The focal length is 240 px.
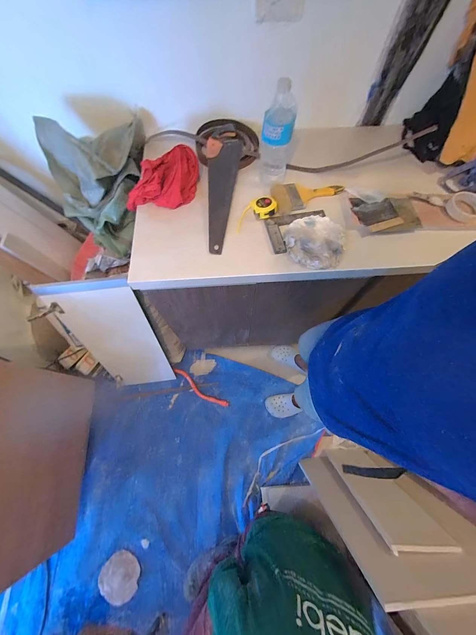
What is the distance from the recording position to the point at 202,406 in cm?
133.8

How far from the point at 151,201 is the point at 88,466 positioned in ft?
4.450

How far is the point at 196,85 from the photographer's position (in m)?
0.814

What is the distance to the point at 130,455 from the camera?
127.2 centimetres

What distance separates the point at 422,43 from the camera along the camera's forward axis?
731 mm

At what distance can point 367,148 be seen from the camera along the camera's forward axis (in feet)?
3.206

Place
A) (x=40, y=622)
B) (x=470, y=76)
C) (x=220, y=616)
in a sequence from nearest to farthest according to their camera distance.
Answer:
(x=220, y=616) < (x=470, y=76) < (x=40, y=622)

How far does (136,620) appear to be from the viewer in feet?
3.432

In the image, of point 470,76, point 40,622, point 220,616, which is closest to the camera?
point 220,616

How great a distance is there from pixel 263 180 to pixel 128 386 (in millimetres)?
1215

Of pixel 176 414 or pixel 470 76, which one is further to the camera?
pixel 176 414

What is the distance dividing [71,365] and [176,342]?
20.71 inches

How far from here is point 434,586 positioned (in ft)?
1.953

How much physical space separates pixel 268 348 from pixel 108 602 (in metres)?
1.372

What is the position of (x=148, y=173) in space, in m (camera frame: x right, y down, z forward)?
(-0.254, -0.409, 0.683)

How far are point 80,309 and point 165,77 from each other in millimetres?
841

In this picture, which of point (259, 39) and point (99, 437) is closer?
point (259, 39)

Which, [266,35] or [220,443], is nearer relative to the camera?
[266,35]

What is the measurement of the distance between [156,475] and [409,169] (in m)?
1.708

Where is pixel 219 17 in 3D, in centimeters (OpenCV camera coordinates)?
(-4.9, -78.7, 63.0)

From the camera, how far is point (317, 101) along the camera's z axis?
87.9 centimetres

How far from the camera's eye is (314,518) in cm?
102.6

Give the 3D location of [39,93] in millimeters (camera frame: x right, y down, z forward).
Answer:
(-643, -723, 777)
